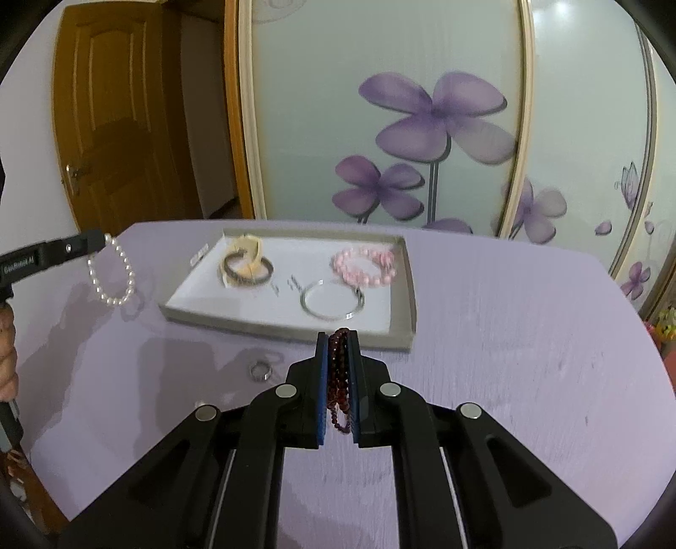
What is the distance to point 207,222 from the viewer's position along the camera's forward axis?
1.637 ft

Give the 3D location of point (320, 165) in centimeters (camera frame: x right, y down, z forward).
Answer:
(-5.0, -32.2, 72.8)

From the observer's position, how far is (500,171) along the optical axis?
63.0cm

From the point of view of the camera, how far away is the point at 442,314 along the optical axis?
0.284 meters

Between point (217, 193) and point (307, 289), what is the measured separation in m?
2.310

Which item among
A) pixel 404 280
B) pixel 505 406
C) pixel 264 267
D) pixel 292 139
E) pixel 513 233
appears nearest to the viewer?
pixel 505 406

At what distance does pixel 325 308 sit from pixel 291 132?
60.5 cm

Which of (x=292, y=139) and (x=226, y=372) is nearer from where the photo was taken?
(x=226, y=372)

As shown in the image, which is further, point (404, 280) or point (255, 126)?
point (255, 126)

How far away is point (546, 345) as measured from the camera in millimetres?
228

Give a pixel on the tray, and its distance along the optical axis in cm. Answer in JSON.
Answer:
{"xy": [403, 295], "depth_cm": 30.0}

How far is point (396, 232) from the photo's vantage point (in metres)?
0.442

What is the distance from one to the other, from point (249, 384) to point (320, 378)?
0.164 metres

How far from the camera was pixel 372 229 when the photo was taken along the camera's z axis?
17.72 inches

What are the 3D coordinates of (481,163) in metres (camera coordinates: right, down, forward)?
(0.426, -0.327, 0.633)

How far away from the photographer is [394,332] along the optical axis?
0.263m

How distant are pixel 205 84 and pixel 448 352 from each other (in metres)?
2.512

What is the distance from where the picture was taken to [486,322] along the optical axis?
0.882 feet
